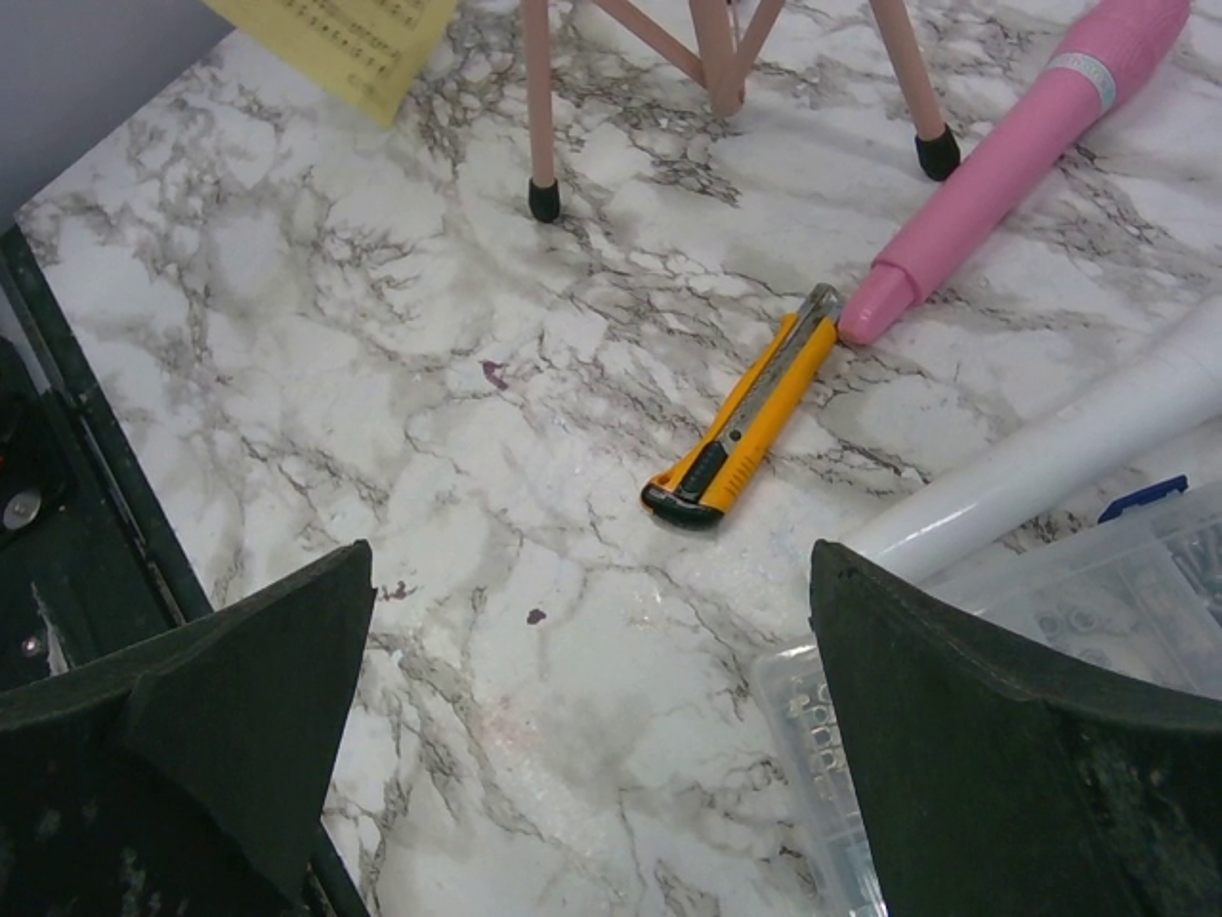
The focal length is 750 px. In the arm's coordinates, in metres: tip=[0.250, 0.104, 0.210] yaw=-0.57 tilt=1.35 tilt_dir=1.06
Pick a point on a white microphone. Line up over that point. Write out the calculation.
White microphone: at (1169, 390)
Going straight down, the gripper lands at: (730, 711)
Error right in the picture ≈ 0.185 m
Error up in the picture ≈ 0.103 m
Picture right, in the arm's axes = (cos(yaw), sin(yaw)) = (cos(-0.57), sin(-0.57)) = (0.842, -0.540)
Picture up, in the arm's axes = (-sin(yaw), cos(yaw)) = (0.540, 0.842)
Move = error right × picture right + error up × picture up = 0.185 × (0.842, -0.540) + 0.103 × (0.540, 0.842) = (0.211, -0.013) m
Target = tip + move = (0.250, 0.104) + (0.211, -0.013) = (0.461, 0.091) m
Length of the move = √(0.211² + (-0.013)²) = 0.211 m
Lined up to begin with (within 0.02 m)? 0.211 ≥ 0.02, so no
